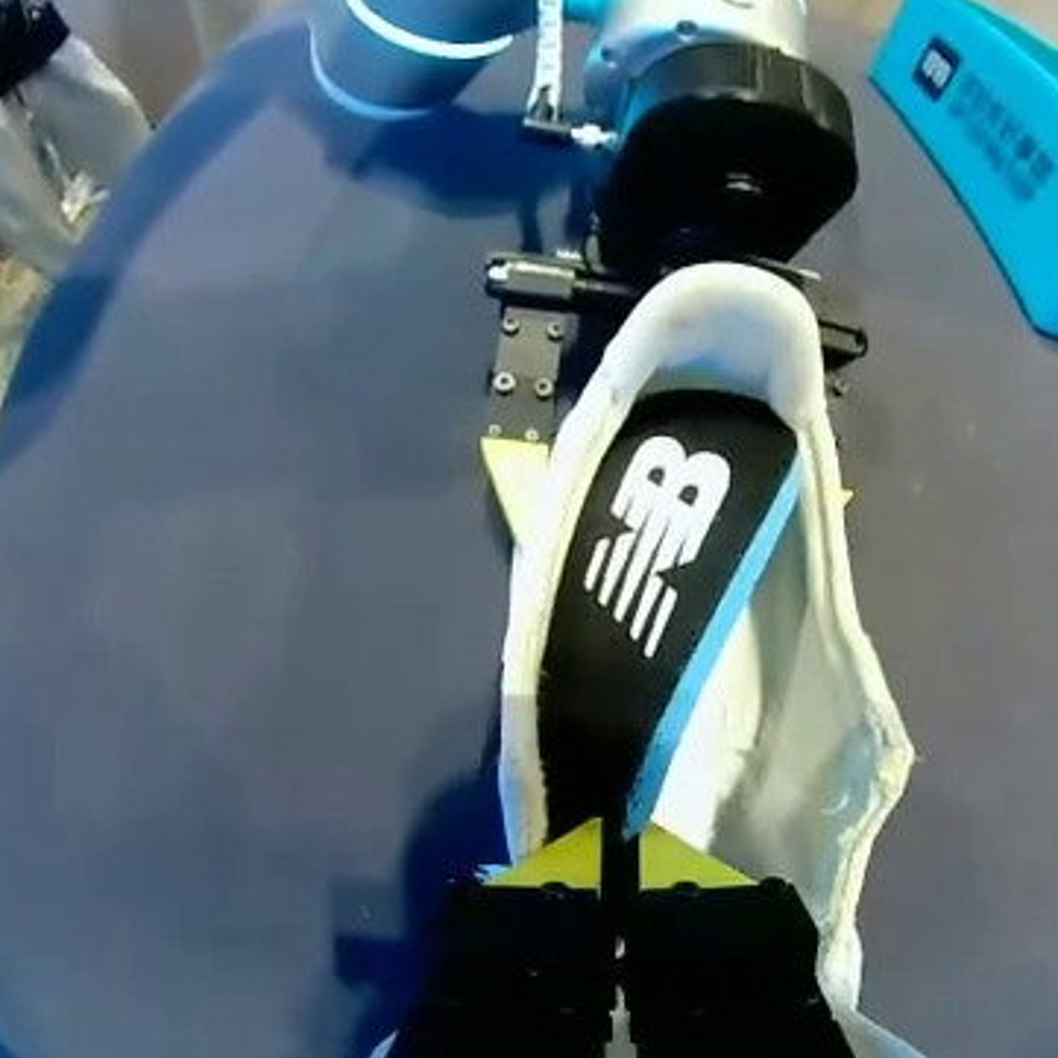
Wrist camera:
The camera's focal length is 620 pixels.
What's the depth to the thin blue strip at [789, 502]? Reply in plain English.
Somewhere near 129mm.
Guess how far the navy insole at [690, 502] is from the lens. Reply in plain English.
Approximately 130mm.
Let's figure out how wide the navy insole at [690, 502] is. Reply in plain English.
My estimate is 37mm.
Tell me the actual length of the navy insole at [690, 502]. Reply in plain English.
It's about 98mm long.
